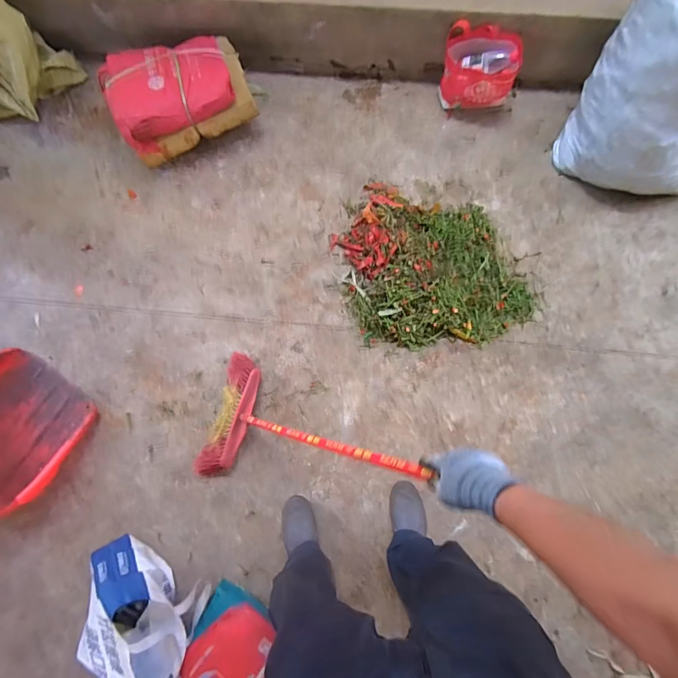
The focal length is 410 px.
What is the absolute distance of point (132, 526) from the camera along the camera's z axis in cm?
117.8

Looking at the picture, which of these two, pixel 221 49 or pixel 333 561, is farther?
pixel 221 49

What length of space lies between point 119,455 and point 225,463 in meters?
0.345

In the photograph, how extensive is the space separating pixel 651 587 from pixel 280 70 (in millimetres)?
1660

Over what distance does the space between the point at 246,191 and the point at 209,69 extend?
36.1 centimetres

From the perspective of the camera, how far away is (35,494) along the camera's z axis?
1103mm

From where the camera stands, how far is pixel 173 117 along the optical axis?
1261mm

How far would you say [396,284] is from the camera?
1.230 m

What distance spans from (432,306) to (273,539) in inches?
32.77

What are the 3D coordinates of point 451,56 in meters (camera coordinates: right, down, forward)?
(0.356, -0.892, 1.305)

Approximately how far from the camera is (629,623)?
13.26 inches

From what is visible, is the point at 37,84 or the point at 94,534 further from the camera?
the point at 37,84

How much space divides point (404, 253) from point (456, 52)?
0.659 metres

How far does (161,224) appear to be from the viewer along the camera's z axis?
138.3cm

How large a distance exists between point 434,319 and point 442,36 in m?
0.896

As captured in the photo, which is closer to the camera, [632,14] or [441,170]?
[632,14]

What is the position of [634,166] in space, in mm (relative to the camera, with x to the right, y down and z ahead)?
(854, -496, 1190)

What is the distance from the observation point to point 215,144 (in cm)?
141.4

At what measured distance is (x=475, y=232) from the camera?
129.5 cm

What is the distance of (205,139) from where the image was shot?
1.354m

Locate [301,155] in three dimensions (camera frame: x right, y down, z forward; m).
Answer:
(-0.128, -0.630, 1.413)
